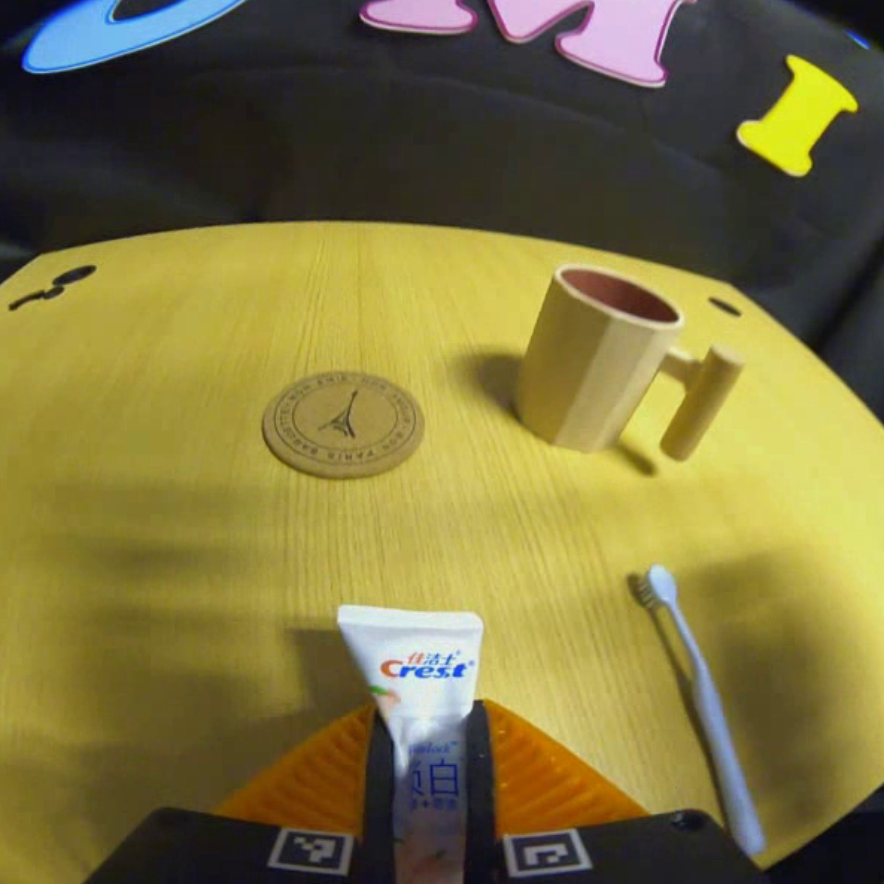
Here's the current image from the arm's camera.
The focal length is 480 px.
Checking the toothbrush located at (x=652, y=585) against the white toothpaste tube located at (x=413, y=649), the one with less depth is the white toothpaste tube.
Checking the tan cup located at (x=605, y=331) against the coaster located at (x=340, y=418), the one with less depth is the tan cup.
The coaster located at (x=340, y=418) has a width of 9.1 centimetres.
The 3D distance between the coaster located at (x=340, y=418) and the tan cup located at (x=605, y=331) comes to 15.3 centimetres.
